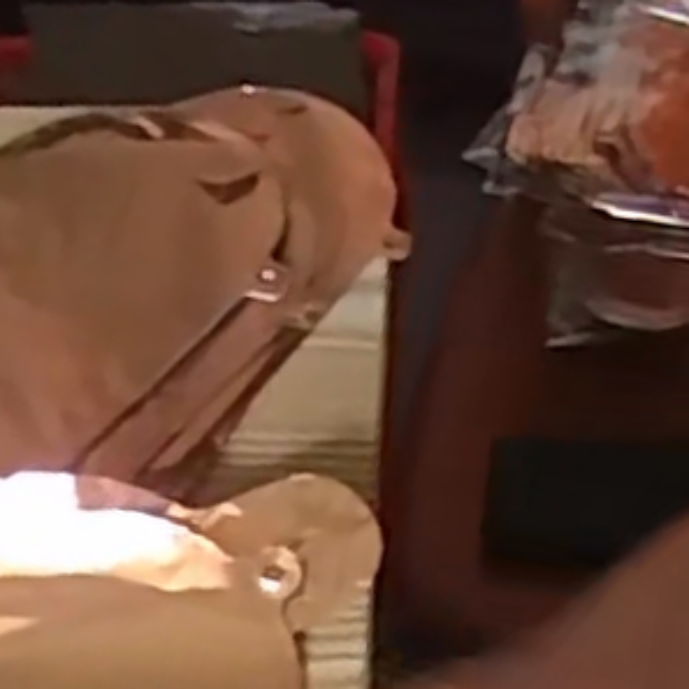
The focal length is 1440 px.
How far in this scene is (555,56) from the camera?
3.156 feet

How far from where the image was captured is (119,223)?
517 millimetres

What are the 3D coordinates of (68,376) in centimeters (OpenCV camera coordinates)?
(-8.7, 1.0, 46.7)

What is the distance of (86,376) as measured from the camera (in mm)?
467

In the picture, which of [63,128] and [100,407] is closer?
[100,407]

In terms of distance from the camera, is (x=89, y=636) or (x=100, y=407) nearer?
(x=89, y=636)

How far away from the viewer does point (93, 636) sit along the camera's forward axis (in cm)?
39.2

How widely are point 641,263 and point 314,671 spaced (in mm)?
497

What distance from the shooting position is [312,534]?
0.406 metres

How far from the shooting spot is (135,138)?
540 millimetres

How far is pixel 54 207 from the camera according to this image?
0.519 meters

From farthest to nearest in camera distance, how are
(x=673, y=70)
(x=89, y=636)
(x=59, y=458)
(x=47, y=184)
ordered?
(x=673, y=70), (x=47, y=184), (x=59, y=458), (x=89, y=636)

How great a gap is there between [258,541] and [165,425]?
0.199ft

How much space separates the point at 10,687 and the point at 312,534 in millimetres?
89

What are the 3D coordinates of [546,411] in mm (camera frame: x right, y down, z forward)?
(129, 43, 912)

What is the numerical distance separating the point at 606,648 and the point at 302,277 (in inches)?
9.91

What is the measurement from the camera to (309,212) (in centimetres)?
50.7

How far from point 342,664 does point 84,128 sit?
9.67 inches

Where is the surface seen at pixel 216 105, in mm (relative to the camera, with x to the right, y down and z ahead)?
(-47, -88, 543)

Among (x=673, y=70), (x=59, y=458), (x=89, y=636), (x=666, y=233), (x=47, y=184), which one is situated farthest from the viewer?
(x=673, y=70)

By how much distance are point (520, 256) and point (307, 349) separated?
1.342ft

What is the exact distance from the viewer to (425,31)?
170.6cm

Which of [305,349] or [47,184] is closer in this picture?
[305,349]
